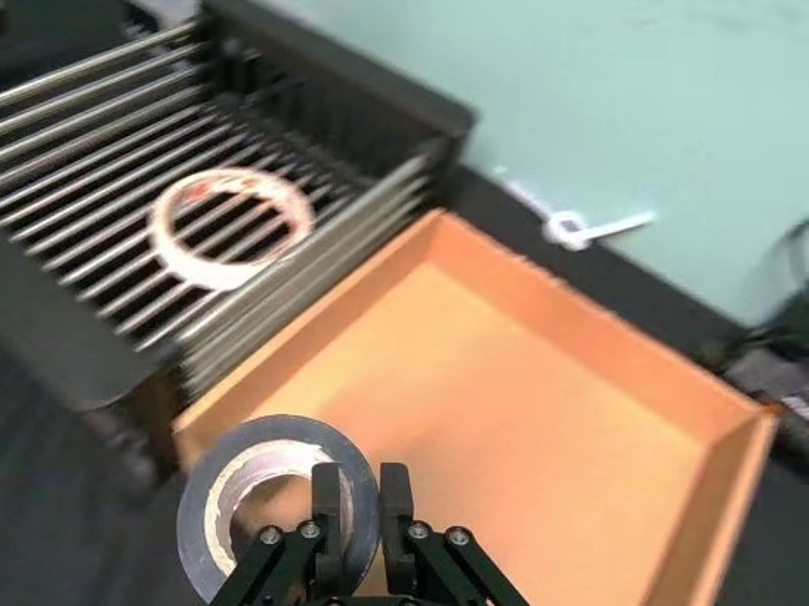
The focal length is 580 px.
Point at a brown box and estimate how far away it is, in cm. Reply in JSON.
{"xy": [528, 386], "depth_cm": 31.8}
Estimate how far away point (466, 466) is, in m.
0.28
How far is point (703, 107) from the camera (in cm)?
31.4
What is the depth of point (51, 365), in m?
0.20
